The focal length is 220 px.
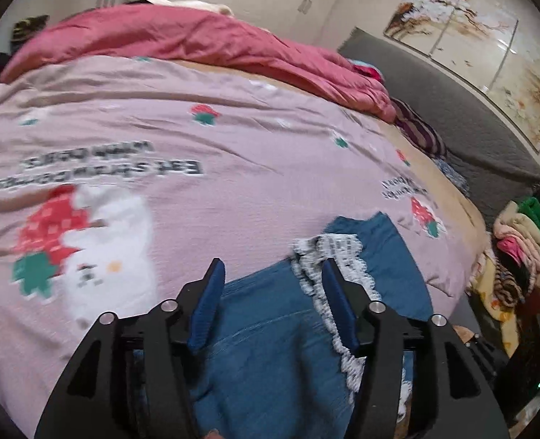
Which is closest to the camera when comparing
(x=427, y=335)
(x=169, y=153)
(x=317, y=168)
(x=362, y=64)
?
(x=427, y=335)

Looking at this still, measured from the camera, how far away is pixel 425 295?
0.23 metres

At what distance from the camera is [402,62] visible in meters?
1.25

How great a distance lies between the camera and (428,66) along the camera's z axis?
1102 millimetres

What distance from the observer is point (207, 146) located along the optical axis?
268 mm

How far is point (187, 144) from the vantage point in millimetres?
253

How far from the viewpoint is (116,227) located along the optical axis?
0.16 meters

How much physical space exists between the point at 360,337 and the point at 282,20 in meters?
3.03

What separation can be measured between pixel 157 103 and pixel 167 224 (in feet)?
0.76

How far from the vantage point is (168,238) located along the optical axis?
175 millimetres

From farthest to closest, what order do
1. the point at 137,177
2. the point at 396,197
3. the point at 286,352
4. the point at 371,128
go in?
the point at 371,128, the point at 396,197, the point at 137,177, the point at 286,352

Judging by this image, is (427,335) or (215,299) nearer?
(427,335)

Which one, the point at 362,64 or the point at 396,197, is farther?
the point at 362,64

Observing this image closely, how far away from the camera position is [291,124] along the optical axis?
1.314 feet

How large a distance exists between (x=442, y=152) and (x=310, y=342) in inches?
56.85

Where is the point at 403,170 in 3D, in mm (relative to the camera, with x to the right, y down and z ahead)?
(367, -133, 518)

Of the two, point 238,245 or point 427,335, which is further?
point 238,245

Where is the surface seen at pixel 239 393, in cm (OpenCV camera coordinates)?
(-1.8, 10.3, 10.1)

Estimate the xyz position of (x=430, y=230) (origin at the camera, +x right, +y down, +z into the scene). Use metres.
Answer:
(0.330, 0.026, 0.369)

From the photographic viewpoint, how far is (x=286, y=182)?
0.949ft

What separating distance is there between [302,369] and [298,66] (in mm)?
902

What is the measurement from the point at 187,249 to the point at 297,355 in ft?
0.40
